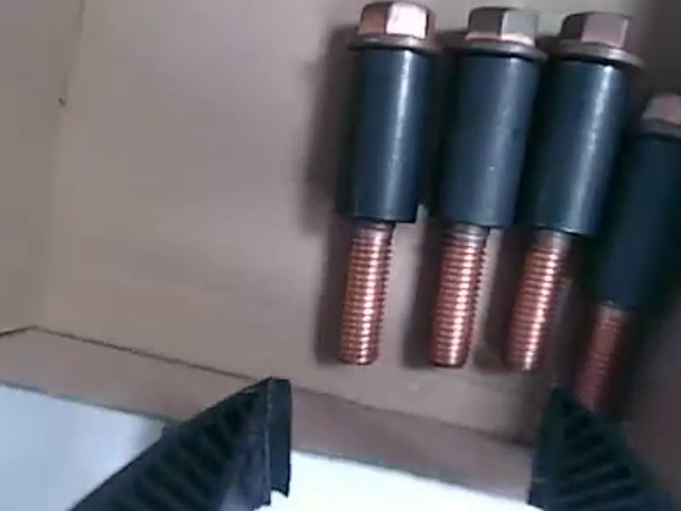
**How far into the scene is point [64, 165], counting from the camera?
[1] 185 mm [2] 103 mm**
1

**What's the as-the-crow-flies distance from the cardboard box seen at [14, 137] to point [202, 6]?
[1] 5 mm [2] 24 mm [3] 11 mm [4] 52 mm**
4

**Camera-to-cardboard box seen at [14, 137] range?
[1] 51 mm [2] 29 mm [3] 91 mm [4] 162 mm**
4

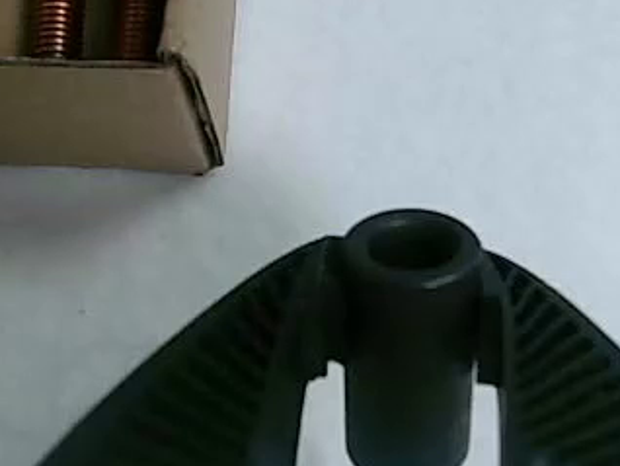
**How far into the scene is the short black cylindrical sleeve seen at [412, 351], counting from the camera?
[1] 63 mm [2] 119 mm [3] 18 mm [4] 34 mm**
2

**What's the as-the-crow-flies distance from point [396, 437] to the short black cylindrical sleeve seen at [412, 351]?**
16 mm

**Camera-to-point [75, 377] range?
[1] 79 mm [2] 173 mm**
2

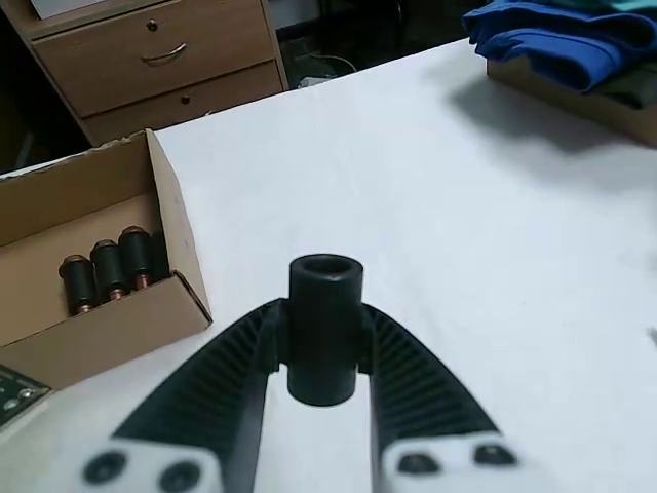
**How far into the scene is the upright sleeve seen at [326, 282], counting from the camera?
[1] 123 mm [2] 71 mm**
1

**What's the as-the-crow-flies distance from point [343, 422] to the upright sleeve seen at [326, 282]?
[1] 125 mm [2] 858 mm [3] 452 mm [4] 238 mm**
1

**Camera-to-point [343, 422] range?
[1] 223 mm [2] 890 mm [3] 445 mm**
1

